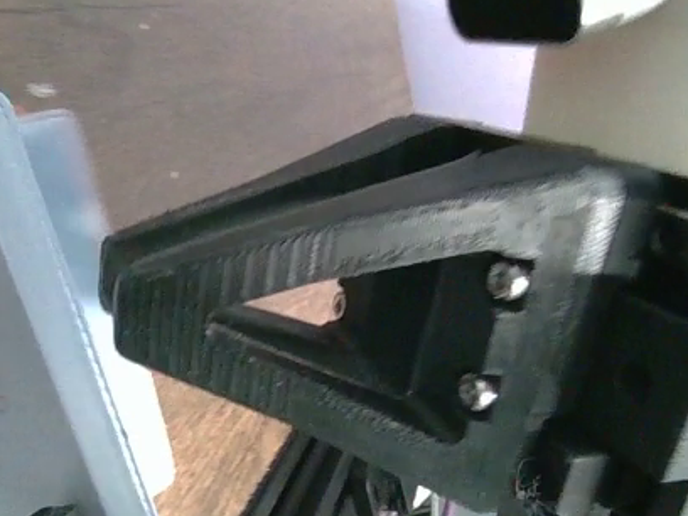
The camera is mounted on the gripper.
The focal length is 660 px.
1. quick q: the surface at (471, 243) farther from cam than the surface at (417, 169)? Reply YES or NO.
NO
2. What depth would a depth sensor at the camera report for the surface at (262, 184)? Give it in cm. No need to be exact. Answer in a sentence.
Measured from the camera, the surface at (262, 184) is 13 cm away.
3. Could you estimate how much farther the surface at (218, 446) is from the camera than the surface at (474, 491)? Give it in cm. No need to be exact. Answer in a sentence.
The camera's distance to the surface at (218, 446) is greater than its distance to the surface at (474, 491) by 11 cm.
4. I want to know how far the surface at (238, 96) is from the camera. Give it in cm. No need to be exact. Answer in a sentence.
The surface at (238, 96) sits 28 cm from the camera.
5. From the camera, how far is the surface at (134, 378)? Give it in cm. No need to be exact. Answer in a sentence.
The depth of the surface at (134, 378) is 19 cm.
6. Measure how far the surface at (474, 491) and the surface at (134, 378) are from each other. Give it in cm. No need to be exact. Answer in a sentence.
The straight-line distance between the surface at (474, 491) and the surface at (134, 378) is 11 cm.
